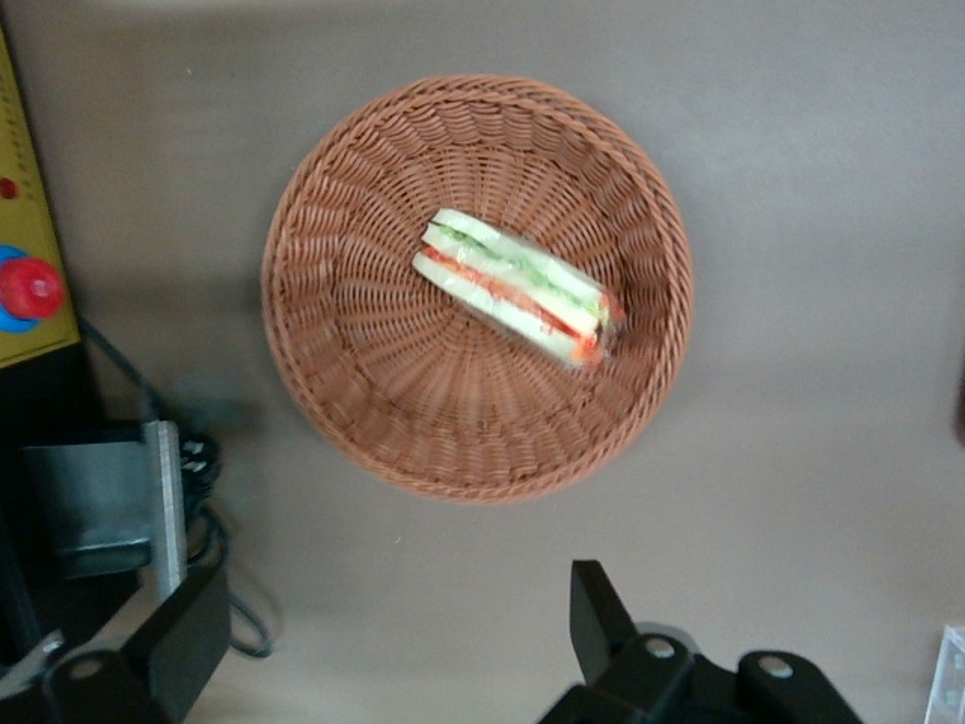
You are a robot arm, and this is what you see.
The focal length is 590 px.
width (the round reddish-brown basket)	29.0cm
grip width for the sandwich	5.1cm
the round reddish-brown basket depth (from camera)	45.0cm
